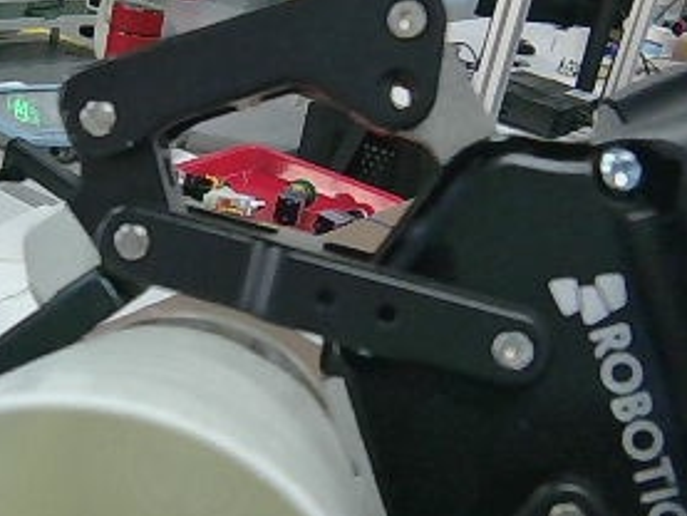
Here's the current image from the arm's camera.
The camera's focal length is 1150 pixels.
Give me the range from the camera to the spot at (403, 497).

about 17.6 cm

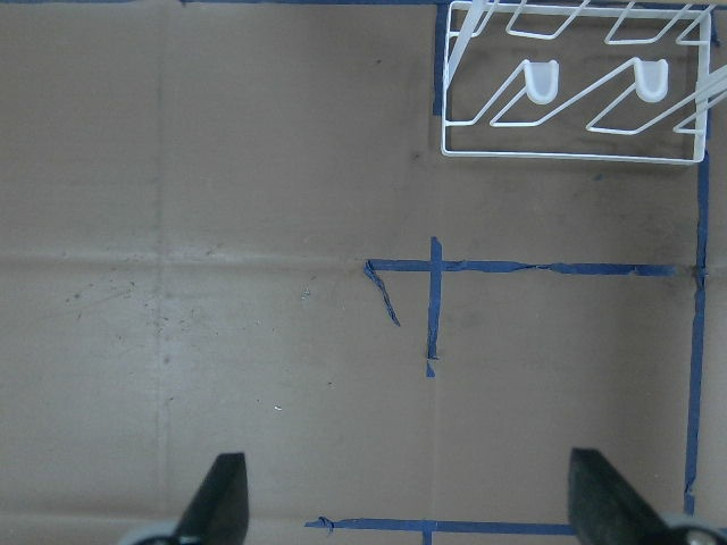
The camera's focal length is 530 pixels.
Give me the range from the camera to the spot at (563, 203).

about 47.5 cm

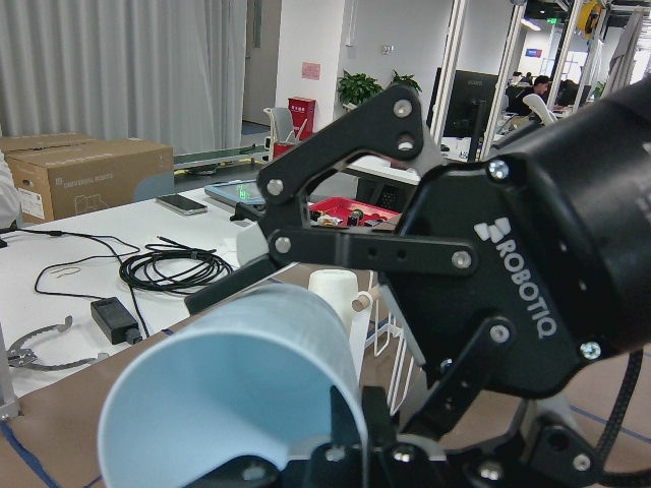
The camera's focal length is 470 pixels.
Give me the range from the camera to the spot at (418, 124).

about 15.0 cm

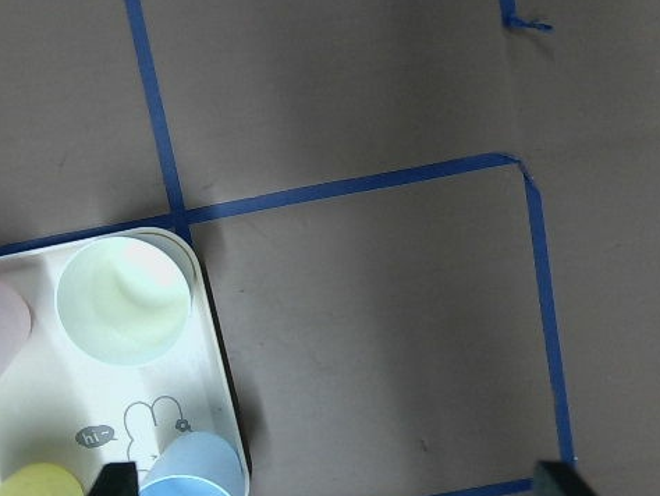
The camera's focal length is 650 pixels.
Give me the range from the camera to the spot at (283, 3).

about 41.6 cm

